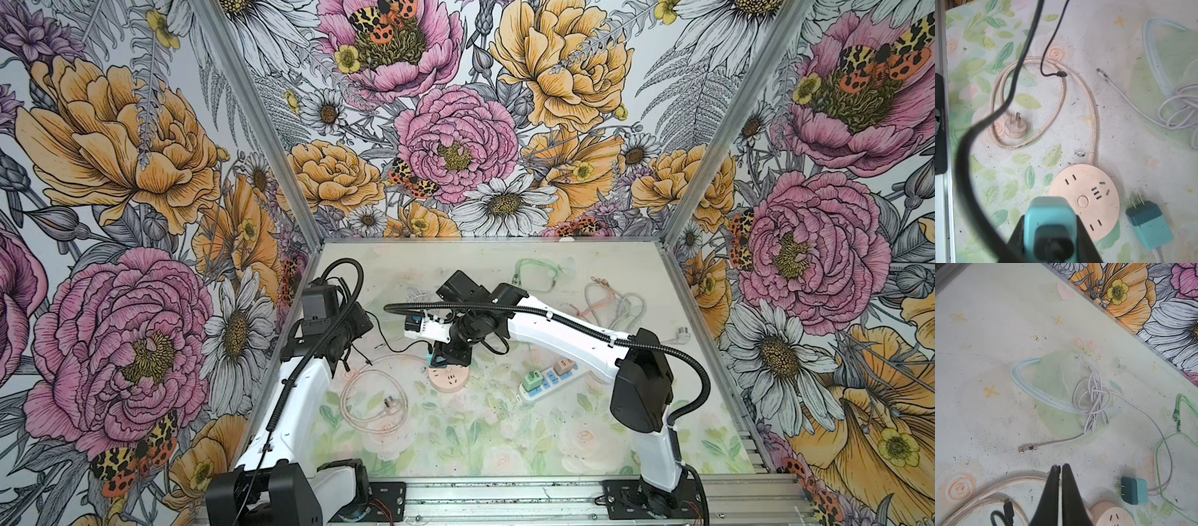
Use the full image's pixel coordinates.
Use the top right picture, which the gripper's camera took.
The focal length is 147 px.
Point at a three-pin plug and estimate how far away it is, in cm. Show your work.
Position in the image: (1014, 128)
Edges: (1009, 117), (1020, 138)
Apparent size = √((1020 - 1009)² + (138 - 117)²) = 24 px
Actual size ≈ 3.8 cm
Distance from the camera = focal length · actual size / apparent size = 147 · 3.8 / 24 = 23.3 cm
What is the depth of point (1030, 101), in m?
0.278
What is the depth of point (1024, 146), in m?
0.265
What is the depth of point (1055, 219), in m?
0.072
